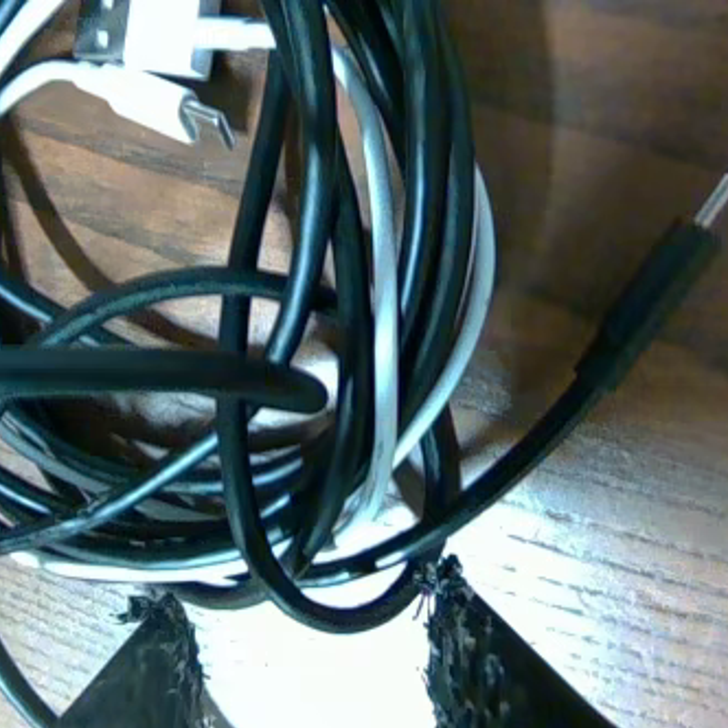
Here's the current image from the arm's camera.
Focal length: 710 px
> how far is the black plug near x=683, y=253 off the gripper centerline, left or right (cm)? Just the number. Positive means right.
+5.4
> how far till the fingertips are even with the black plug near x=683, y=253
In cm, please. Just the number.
2.7
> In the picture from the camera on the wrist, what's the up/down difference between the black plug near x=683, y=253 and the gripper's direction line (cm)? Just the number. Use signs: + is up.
+4.8
